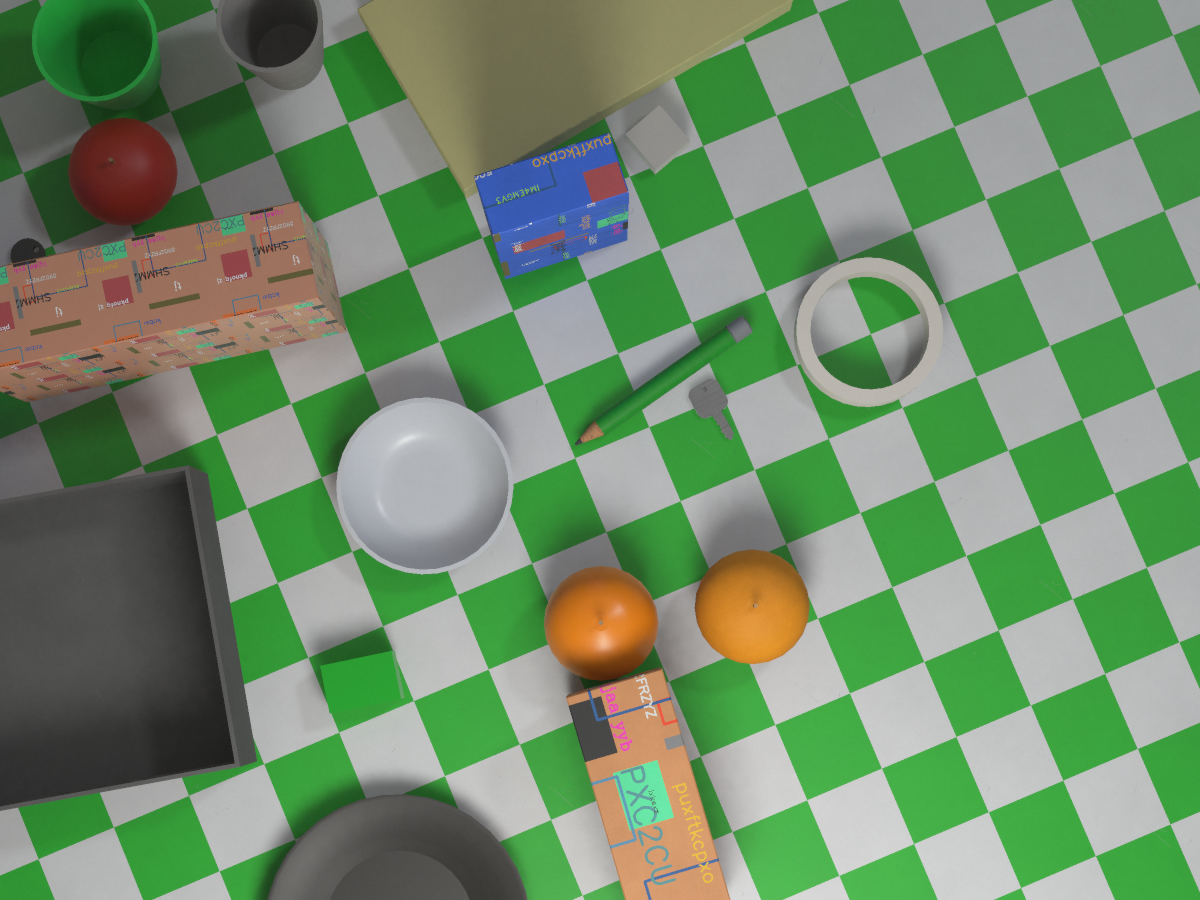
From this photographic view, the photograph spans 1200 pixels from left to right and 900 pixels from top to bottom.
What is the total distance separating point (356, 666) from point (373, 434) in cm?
14.9

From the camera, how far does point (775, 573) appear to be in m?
1.605

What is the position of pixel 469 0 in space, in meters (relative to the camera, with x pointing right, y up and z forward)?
(-0.084, 0.290, 1.663)

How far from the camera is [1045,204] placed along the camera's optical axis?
1682 mm

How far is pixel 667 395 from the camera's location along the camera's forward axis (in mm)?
1673

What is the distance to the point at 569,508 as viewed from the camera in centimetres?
166.8

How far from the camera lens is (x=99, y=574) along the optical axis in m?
1.663

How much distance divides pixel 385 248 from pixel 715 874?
45.7 cm

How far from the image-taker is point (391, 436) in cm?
166.2

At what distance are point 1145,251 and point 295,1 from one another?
571mm

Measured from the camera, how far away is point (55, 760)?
165.4cm

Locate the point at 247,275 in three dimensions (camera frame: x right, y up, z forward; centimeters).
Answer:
(-20.7, 10.3, 151.8)

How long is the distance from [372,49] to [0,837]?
56.3 cm

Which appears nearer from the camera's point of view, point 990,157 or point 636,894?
point 636,894

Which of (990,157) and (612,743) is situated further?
(990,157)

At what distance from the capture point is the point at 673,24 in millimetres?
1661
